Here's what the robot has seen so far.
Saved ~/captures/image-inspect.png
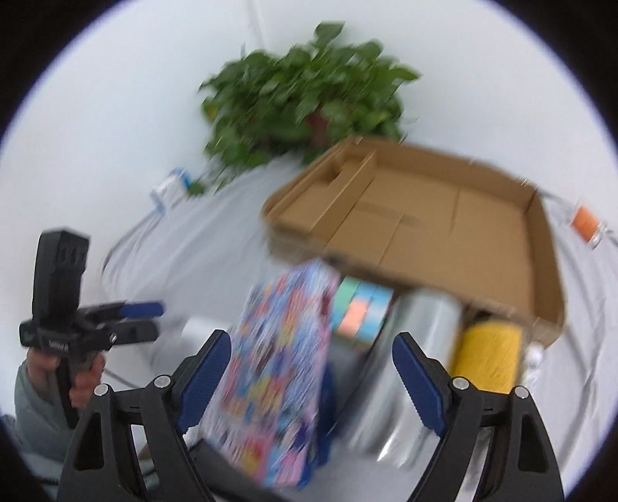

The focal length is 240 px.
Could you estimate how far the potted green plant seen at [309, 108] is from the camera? 40.0 cm
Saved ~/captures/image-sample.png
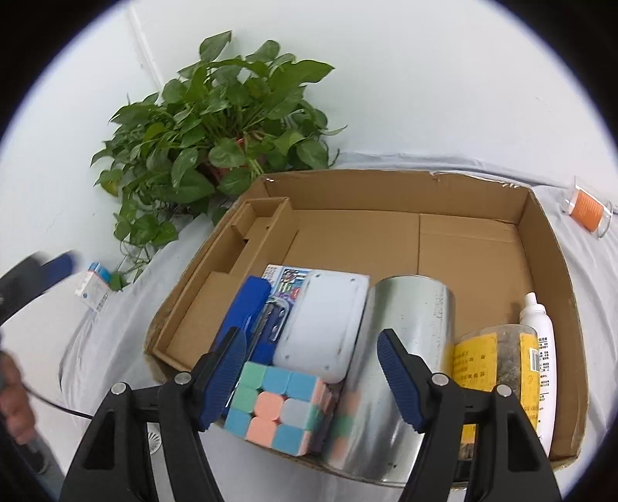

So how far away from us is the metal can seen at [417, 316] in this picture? 15.3 cm
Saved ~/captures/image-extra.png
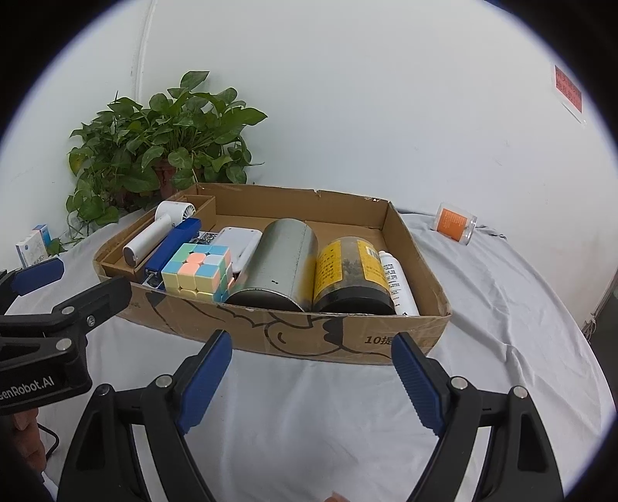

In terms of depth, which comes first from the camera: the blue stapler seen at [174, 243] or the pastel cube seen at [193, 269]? The pastel cube
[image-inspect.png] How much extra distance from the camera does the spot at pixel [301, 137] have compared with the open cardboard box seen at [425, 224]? 15.7 cm
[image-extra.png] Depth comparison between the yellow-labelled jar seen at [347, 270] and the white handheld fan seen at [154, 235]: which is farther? The white handheld fan
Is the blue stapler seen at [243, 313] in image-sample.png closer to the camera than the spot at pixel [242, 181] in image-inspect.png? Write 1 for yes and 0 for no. 1
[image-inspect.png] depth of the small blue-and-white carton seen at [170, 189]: 54.0 cm
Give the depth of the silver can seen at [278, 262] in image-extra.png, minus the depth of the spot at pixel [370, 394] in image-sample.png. 9.7 cm
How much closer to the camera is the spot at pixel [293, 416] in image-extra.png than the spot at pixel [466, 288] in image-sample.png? 5.0 cm
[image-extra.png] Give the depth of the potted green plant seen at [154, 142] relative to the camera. 36.9 cm
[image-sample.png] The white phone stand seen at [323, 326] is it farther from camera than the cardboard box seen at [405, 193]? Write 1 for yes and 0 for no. 0
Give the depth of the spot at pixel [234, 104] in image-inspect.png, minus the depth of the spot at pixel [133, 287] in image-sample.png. 16.1 cm
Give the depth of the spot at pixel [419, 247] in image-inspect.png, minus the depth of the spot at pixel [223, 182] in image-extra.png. -17.9 cm
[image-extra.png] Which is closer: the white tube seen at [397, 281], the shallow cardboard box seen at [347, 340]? The shallow cardboard box
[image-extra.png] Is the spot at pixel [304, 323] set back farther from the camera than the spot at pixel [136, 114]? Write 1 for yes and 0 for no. 0
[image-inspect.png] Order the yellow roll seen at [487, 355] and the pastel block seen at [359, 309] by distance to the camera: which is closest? The yellow roll
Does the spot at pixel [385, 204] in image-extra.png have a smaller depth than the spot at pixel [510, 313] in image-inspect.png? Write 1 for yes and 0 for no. 0
